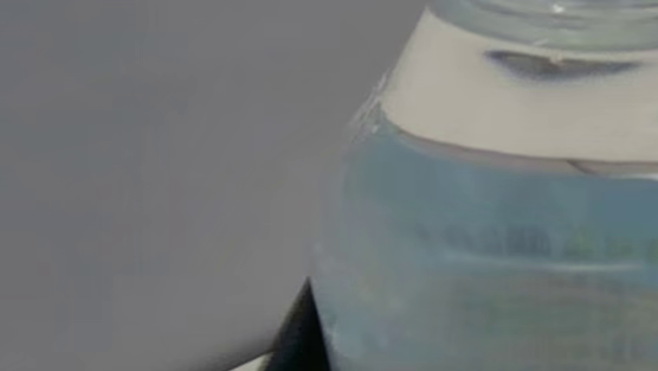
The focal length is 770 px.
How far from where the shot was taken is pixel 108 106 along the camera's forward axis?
7.93 inches

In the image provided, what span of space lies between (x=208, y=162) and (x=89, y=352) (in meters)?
0.065

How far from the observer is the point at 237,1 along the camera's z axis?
0.669 ft

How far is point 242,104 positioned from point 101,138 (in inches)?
1.42

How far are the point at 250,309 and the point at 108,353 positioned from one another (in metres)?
0.043

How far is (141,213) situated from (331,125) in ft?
0.193

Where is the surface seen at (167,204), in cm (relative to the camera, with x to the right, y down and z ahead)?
(-4.2, 0.6, 22.2)

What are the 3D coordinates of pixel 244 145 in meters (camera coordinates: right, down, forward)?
(-0.022, -0.011, 0.225)

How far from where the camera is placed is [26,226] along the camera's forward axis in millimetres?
206

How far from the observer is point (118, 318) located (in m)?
0.231

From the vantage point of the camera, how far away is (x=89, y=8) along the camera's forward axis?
18.9 centimetres

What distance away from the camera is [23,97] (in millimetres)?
192

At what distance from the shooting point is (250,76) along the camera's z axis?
0.707ft

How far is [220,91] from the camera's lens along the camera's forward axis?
21.3cm

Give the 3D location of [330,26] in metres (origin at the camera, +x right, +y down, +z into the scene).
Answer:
(0.002, -0.043, 0.220)

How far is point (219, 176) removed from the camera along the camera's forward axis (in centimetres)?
22.6
